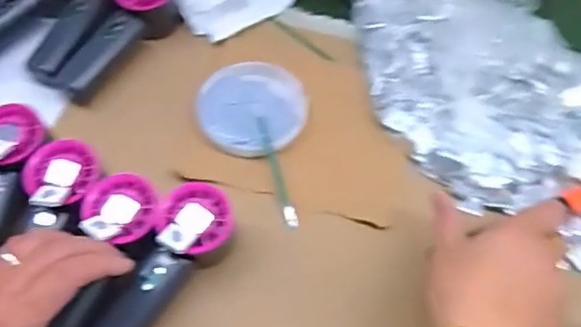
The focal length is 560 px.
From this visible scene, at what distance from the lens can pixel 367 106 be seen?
1.794 ft

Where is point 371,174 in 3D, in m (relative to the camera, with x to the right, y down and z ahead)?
(0.075, 0.010, 0.513)

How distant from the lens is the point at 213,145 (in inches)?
20.54

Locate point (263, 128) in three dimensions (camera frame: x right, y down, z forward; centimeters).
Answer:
(-2.5, -3.2, 51.0)

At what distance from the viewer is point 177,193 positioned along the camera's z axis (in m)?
0.437

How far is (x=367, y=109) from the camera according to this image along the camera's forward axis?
546 millimetres

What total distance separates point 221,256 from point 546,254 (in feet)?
0.805

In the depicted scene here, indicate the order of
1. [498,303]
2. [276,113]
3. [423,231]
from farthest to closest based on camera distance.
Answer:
[276,113], [423,231], [498,303]

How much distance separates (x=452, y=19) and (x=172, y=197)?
0.346 m

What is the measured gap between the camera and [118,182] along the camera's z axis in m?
0.441

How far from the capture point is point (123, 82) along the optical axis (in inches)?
23.17

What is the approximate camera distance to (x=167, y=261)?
1.399 ft

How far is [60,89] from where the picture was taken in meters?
0.545

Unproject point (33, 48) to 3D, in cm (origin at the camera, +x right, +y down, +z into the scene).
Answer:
(-25.9, -11.6, 56.1)

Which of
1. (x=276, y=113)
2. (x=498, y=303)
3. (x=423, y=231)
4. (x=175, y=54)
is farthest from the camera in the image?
(x=175, y=54)

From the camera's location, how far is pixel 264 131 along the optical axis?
50.9 centimetres

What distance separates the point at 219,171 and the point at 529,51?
1.123ft

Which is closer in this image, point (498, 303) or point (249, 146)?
point (498, 303)

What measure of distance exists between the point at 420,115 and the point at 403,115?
0.052 ft

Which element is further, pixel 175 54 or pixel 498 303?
pixel 175 54

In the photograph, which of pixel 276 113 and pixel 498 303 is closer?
pixel 498 303

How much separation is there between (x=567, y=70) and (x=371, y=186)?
24.7 cm

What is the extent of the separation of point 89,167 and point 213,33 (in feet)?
0.692
